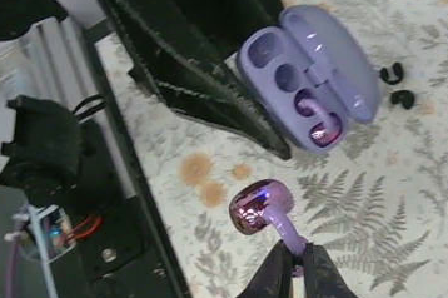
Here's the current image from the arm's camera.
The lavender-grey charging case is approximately 1.9 inches in width.
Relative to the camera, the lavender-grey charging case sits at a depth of 9.5 inches.
